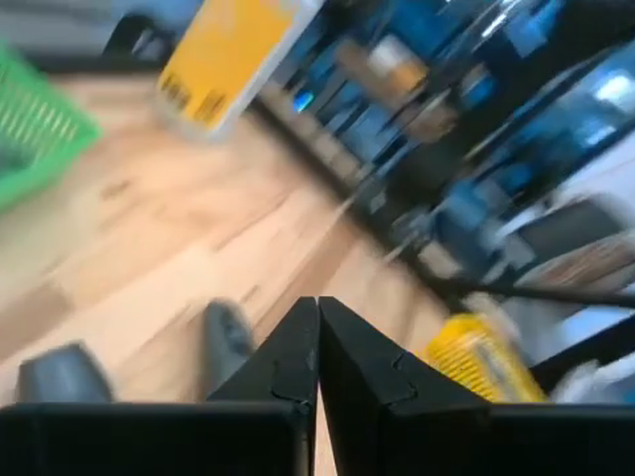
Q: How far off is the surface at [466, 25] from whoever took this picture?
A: About 284.8 centimeters.
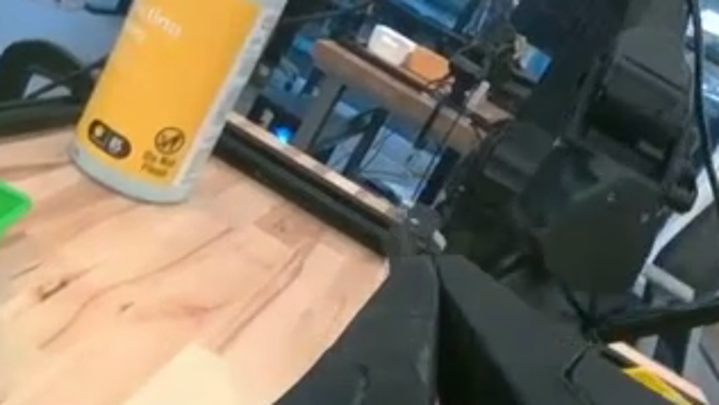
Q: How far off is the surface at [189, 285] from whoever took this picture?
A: About 52.4 centimeters.
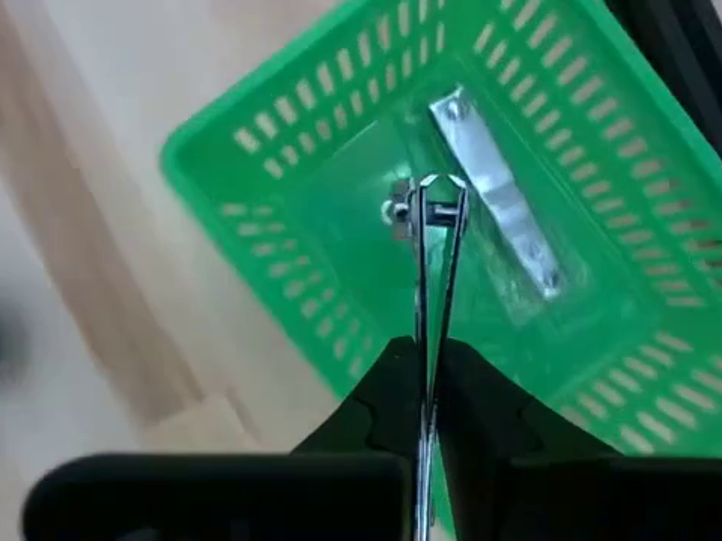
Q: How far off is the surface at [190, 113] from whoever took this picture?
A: About 18.1 centimeters.
